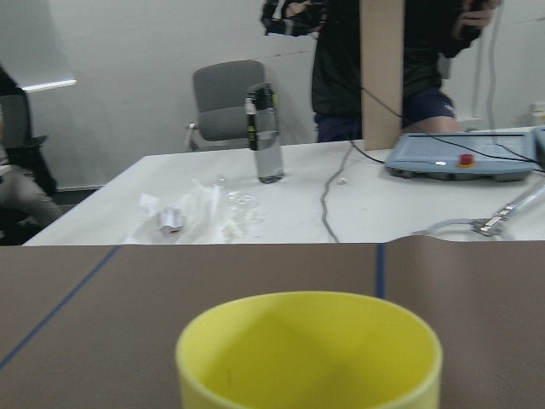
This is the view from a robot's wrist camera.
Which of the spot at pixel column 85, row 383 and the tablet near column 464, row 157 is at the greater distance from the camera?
The tablet near column 464, row 157 is more distant.
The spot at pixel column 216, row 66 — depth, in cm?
Roughly 235.1 cm.
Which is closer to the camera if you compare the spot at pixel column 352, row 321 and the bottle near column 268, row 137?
The spot at pixel column 352, row 321, by the look of it.
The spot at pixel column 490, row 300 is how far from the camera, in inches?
Depth: 16.1 in.
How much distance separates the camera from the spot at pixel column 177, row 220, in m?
Looks like 0.821 m.
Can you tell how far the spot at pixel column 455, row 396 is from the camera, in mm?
325 mm or so.
